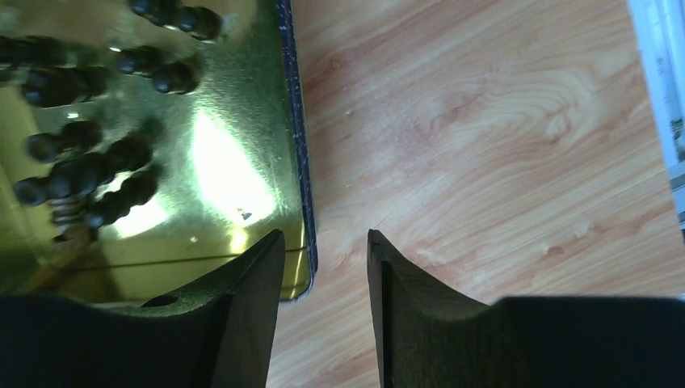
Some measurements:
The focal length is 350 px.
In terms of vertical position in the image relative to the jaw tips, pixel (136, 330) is further down.
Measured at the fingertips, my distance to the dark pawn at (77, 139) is 13.6 cm.
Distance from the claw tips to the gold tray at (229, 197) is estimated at 8.1 cm.
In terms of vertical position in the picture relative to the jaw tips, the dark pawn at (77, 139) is further up.
